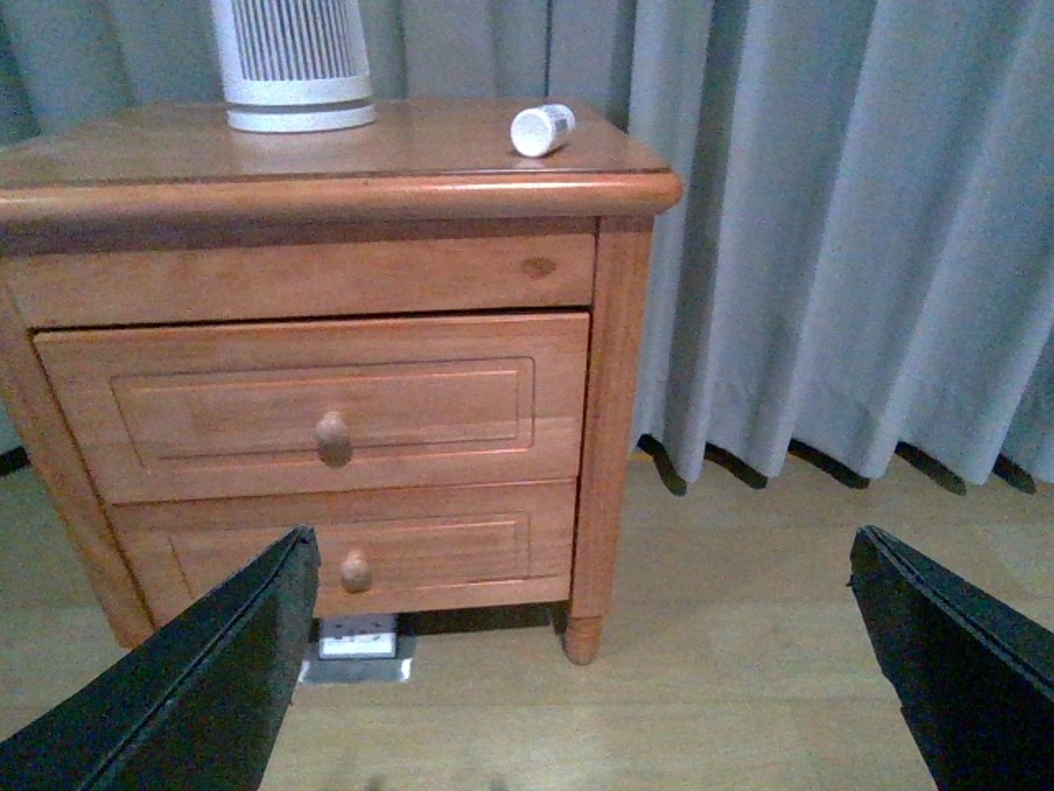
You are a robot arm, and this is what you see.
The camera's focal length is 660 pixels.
How wide does the medicine bottle measure? Answer: Approximately 3.0 cm.
